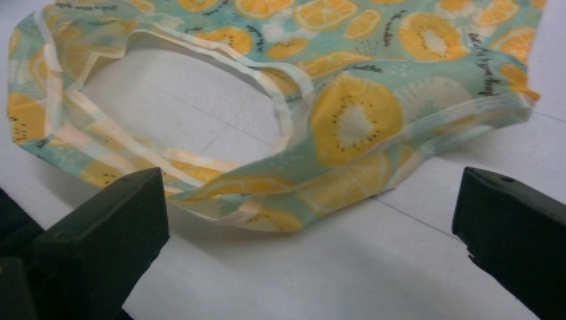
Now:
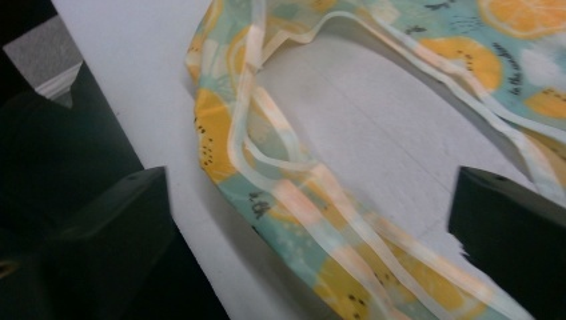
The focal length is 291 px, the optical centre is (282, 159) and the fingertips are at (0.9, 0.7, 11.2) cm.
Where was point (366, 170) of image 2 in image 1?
[164, 124]
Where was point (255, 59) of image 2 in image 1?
[55, 65]
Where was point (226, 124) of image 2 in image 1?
[40, 114]
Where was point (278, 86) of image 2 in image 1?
[100, 90]
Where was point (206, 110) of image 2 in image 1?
[18, 106]
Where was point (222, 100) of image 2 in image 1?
[32, 98]
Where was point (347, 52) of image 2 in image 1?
[151, 56]
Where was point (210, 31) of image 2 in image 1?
[12, 54]
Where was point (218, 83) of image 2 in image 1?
[24, 87]
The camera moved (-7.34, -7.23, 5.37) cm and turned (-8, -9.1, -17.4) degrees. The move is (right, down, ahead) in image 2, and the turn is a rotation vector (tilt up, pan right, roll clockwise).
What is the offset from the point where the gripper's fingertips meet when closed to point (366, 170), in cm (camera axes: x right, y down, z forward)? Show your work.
In image 1: (164, 124)
Lens distortion: small
Without the rotation = (164, 124) rotated by (8, 9.1, 17.4) degrees = (233, 58)
Disparity in x = 233 − 366 = -133 px
Pixels from centre = 233 − 282 = -49 px
Depth = (focal length × move right − pixels from centre × move ahead) / disparity = (291 × (-7.34) − (-49) × 5.37) / (-133) = (-2135.94 − (-263.13)) / (-133) = -1872.81 / (-133) = 14.1 cm
Right of the camera = (x − centre x) × depth / focal length = (366 − 282) × 14.1 / 291 = 4.1 cm
Down from the camera = (y − centre y) × depth / focal length = (170 − 159) × 14.1 / 291 = 0.5 cm
From the fingertips = (right, down, depth) − fingertips = (4.1, 0.5, 14.1) − (0.9, 0.7, 11.2) = (3.2, -0.2, 2.9) cm
If I closed now, would that point be between the fingertips? no
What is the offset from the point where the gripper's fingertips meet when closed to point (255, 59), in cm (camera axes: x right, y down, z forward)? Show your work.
In image 1: (55, 65)
Lens distortion: small
Without the rotation = (55, 65) rotated by (8, 9.1, 17.4) degrees = (150, -27)
Disparity in x = 150 − 255 = -105 px
Pixels from centre = 150 − 282 = -132 px
Depth = (focal length × move right − pixels from centre × move ahead) / disparity = (291 × (-7.34) − (-132) × 5.37) / (-105) = (-2135.94 − (-708.84)) / (-105) = -1427.1 / (-105) = 13.6 cm
Right of the camera = (x − centre x) × depth / focal length = (255 − 282) × 13.6 / 291 = -1.3 cm
Down from the camera = (y − centre y) × depth / focal length = (59 − 159) × 13.6 / 291 = -4.7 cm
From the fingertips = (right, down, depth) − fingertips = (-1.3, -4.7, 13.6) − (0.9, 0.7, 11.2) = (-2.2, -5.4, 2.4) cm
If I closed now, would that point be between the fingertips? no
